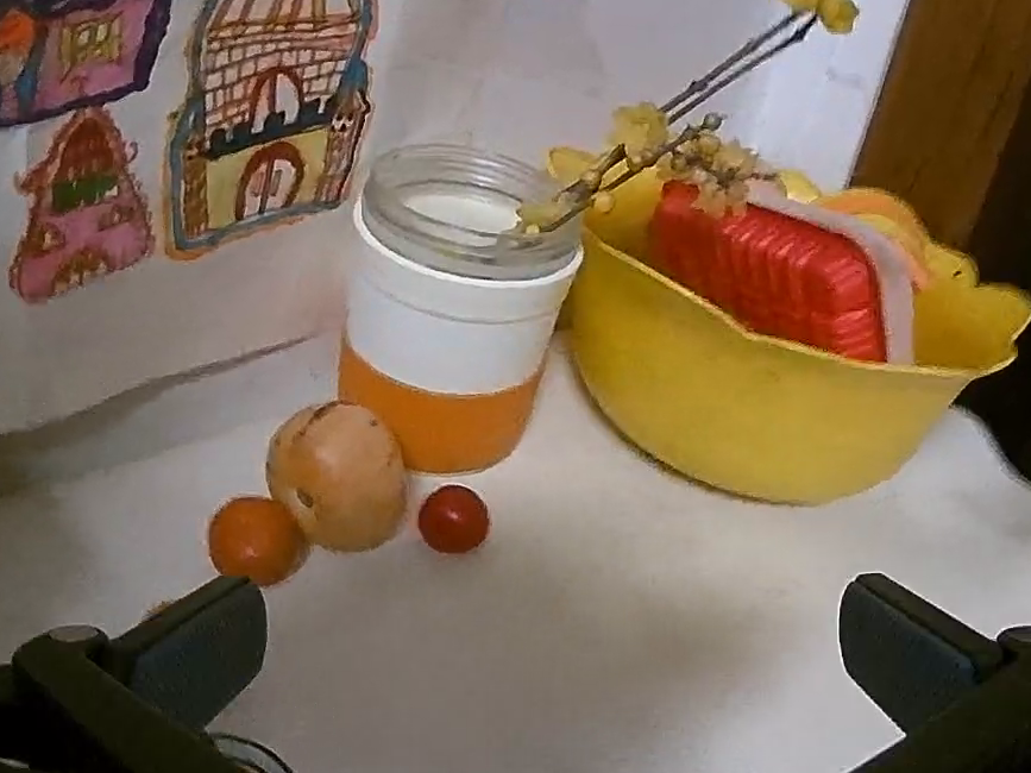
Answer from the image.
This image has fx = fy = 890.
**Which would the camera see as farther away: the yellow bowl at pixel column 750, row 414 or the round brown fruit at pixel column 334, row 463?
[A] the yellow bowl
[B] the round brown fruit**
[A] the yellow bowl

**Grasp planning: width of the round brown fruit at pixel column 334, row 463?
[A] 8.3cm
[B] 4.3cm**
[B] 4.3cm

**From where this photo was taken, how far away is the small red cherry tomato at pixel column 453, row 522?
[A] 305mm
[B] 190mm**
[A] 305mm

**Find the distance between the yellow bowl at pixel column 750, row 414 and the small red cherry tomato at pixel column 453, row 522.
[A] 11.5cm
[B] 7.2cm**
[A] 11.5cm

